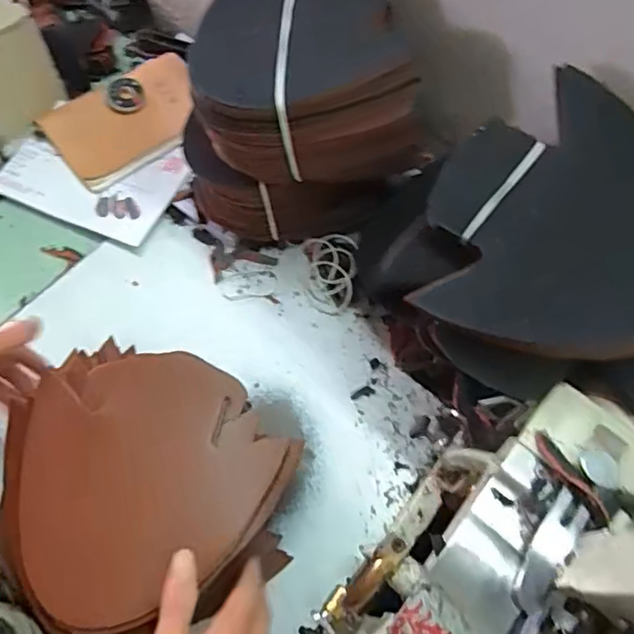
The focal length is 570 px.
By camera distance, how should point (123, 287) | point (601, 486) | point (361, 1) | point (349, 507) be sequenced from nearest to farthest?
point (601, 486), point (361, 1), point (349, 507), point (123, 287)

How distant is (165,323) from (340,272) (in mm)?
190

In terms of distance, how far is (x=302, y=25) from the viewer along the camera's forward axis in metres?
0.450

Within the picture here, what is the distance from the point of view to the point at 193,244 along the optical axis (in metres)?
0.621

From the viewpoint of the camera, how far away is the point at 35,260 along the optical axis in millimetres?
609

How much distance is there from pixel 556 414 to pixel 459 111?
245 mm

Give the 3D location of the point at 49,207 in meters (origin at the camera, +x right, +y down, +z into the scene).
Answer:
(-0.306, -0.126, 0.624)

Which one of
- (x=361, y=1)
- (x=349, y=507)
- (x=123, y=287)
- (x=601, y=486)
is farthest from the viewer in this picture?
(x=123, y=287)

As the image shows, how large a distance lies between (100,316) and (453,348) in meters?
0.361

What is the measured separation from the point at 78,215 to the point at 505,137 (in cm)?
46.0

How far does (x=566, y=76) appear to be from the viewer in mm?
413

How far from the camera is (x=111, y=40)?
70.7 centimetres

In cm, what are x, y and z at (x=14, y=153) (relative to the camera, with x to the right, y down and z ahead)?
(-36.2, -19.6, 64.4)

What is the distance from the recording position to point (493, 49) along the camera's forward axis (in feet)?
1.395

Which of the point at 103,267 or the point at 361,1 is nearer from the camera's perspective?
the point at 361,1

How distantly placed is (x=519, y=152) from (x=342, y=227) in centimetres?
23.6

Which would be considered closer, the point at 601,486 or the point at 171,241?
the point at 601,486

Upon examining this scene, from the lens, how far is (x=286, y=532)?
0.511m

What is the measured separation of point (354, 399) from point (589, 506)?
0.229 metres

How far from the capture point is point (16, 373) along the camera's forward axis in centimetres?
52.2

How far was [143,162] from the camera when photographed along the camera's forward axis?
654 millimetres

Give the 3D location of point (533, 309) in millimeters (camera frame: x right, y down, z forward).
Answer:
(146, -7, 392)

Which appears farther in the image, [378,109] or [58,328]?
[58,328]
